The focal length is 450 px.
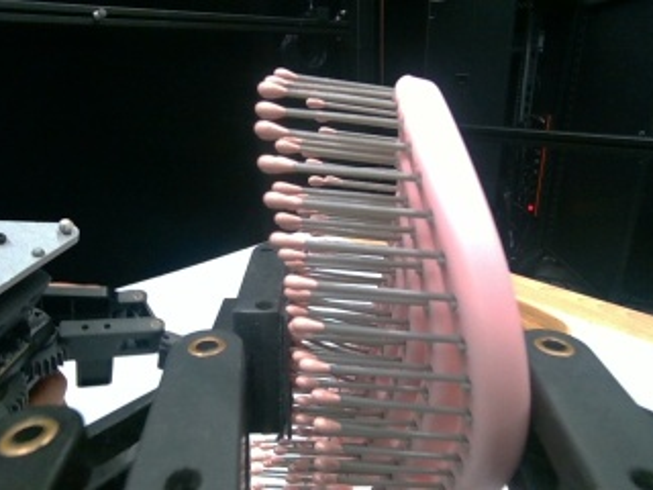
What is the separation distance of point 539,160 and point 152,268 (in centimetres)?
158.3

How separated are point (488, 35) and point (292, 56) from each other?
24.57 inches

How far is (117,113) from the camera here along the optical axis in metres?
1.076

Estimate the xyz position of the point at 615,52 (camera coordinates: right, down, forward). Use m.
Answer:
(0.953, -0.638, 1.478)

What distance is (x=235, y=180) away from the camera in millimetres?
1344

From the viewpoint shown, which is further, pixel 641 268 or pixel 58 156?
pixel 641 268

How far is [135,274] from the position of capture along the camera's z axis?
1209 mm

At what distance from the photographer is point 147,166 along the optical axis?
1161mm

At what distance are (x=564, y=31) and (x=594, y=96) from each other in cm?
29.6

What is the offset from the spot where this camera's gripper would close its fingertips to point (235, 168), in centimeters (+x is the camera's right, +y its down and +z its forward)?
(-28.0, -23.8, 122.1)

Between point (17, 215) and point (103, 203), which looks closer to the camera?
point (17, 215)

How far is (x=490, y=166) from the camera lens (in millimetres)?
1519

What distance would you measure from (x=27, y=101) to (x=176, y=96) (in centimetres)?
34.3

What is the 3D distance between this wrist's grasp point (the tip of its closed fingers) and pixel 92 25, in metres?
1.103

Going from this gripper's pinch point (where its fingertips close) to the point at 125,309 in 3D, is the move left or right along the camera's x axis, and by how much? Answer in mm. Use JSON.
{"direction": "left", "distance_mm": 112}

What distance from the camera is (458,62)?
1.446 metres

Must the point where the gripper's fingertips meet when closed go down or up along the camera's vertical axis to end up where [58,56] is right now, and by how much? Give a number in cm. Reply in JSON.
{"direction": "up", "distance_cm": 42.7}

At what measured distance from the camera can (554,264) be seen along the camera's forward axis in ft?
6.111

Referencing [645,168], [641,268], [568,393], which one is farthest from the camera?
[641,268]

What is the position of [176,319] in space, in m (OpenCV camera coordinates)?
(-0.149, 0.074, 0.436)

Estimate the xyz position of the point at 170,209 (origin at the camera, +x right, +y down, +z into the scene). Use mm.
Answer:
(-437, -100, 1230)

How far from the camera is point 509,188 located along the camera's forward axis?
1798 millimetres

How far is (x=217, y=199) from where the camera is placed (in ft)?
4.326

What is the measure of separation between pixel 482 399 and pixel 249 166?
1.353 meters

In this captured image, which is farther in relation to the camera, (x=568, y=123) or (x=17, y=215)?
(x=568, y=123)

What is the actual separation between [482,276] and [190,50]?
126.8 cm

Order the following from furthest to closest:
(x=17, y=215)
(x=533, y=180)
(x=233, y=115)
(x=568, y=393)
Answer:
(x=533, y=180)
(x=233, y=115)
(x=17, y=215)
(x=568, y=393)
